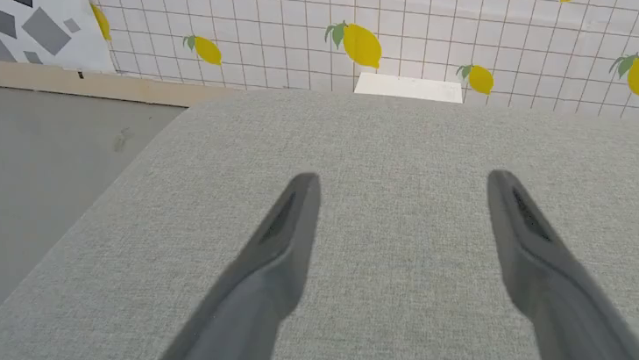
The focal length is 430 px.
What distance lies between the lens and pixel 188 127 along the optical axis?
1.289ft

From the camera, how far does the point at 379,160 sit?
32.1 cm

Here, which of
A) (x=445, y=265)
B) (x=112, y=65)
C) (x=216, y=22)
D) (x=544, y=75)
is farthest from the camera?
(x=112, y=65)

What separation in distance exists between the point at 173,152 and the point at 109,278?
5.04 inches

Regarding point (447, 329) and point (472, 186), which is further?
point (472, 186)

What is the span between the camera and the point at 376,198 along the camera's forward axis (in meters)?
0.290

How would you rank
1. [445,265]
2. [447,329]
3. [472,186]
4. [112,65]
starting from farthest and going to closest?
[112,65]
[472,186]
[445,265]
[447,329]

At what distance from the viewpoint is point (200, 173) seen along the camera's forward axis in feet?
1.075

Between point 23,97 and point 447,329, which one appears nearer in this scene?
point 447,329

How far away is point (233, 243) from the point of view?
0.882ft

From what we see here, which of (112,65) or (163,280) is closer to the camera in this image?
(163,280)

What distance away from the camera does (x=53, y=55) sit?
3.372 feet

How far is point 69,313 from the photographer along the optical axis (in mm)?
244

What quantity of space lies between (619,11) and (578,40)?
0.082 meters

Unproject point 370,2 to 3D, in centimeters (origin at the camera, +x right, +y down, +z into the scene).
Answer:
(9.4, -33.4, 78.6)

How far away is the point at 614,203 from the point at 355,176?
0.592 ft

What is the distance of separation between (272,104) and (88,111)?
0.823 m

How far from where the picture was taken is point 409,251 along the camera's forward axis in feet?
0.826

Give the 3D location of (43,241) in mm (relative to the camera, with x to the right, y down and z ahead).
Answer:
(-448, 100, 774)

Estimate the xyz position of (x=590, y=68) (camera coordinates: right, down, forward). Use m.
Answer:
(0.525, -0.216, 0.760)

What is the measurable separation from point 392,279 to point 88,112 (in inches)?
39.94

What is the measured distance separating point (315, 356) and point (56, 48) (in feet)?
3.466

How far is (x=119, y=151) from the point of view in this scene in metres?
0.945
